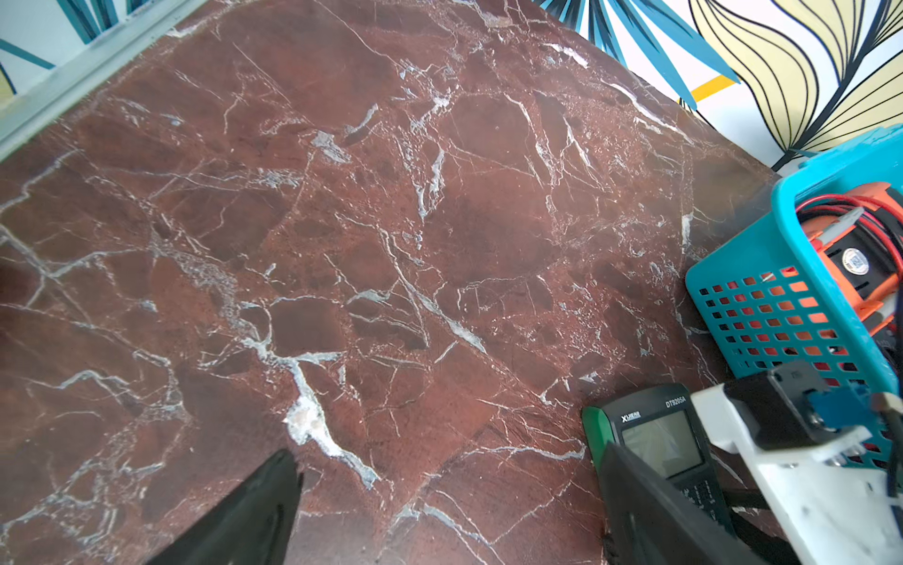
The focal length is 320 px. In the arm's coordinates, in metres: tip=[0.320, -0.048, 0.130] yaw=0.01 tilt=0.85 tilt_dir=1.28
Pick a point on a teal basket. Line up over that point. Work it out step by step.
Teal basket: pixel (762, 254)
Spot straight below the gripper: (392, 426)
Gap right in the image ≈ 0.248 m
Gap up in the image ≈ 0.108 m
Image right, in the arm's axes = (cos(yaw), sin(yaw)) = (cos(0.01), sin(0.01)) = (1.000, 0.010)
Image up, in the arm's axes = (-sin(yaw), cos(yaw)) = (-0.010, 1.000)
Move = gap right × image right + gap up × image up = 0.248 × (1.000, 0.010) + 0.108 × (-0.010, 1.000) = (0.247, 0.110) m
Target = tip + move = (0.320, -0.048) + (0.247, 0.110) = (0.567, 0.062) m
Length of the move = √(0.247² + 0.110²) = 0.270 m
Lined up before the move (within 0.02 m)? 0.270 ≥ 0.02, so no
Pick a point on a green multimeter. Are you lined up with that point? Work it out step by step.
Green multimeter: pixel (654, 435)
Spot straight below the gripper: (392, 426)
Gap right in the image ≈ 0.172 m
Gap up in the image ≈ -0.007 m
Image right, in the arm's axes = (cos(yaw), sin(yaw)) = (cos(0.01), sin(0.01)) = (1.000, 0.010)
Image up, in the arm's axes = (-sin(yaw), cos(yaw)) = (-0.010, 1.000)
Move = gap right × image right + gap up × image up = 0.172 × (1.000, 0.010) + (-0.007) × (-0.010, 1.000) = (0.172, -0.005) m
Target = tip + move = (0.320, -0.048) + (0.172, -0.005) = (0.492, -0.053) m
Length of the move = √(0.172² + (-0.005)²) = 0.172 m
Lined up (within 0.02 m)? 0.172 ≥ 0.02, so no
